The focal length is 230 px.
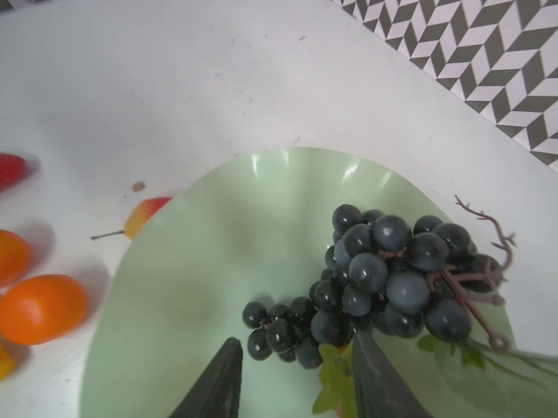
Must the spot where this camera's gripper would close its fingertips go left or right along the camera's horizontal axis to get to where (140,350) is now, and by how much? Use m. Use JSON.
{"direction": "left", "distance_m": 0.080}

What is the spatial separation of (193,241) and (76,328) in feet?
0.33

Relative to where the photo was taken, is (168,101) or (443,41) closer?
(168,101)

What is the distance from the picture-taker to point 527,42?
26.2 cm

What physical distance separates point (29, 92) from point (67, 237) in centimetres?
17.3

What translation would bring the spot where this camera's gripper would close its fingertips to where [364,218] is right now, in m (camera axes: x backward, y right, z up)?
(-0.053, 0.051, 0.046)

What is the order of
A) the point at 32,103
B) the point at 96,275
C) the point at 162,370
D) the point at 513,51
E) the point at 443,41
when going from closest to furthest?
1. the point at 162,370
2. the point at 96,275
3. the point at 32,103
4. the point at 513,51
5. the point at 443,41

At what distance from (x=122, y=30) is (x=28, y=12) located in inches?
4.84

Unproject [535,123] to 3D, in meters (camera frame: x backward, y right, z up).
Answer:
(-0.286, 0.298, 0.094)

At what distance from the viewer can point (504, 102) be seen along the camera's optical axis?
298mm

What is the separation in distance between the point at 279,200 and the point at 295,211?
0.02 m

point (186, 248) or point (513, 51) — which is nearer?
point (186, 248)

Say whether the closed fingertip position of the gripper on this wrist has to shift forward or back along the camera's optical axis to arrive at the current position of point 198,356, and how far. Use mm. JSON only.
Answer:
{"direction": "forward", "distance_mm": 57}

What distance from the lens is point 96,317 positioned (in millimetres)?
162

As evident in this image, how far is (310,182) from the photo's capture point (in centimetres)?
18.3

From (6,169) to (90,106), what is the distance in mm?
90

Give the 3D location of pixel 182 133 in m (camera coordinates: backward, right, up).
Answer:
(-0.239, -0.100, 0.073)

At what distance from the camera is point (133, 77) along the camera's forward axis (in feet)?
0.87

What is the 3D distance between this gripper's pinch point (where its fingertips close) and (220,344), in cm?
8.6

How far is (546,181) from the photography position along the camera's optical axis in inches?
11.28

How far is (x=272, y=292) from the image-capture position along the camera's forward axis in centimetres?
17.8

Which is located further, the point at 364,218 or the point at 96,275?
the point at 96,275

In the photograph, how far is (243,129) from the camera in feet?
0.83

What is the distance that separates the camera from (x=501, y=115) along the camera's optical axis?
0.31 metres

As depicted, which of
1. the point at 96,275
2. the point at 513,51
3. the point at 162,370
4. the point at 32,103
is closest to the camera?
the point at 162,370

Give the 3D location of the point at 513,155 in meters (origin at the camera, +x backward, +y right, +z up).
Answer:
(-0.297, 0.285, 0.061)

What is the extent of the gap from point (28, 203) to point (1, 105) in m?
0.12
